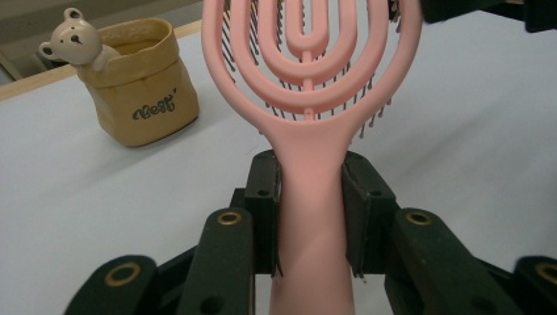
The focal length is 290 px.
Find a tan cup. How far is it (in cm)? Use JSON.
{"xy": [142, 91], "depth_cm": 21.2}
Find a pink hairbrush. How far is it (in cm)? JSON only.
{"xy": [308, 131], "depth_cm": 8.2}
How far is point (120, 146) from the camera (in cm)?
24.8
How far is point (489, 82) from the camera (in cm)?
26.2
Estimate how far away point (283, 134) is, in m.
0.082
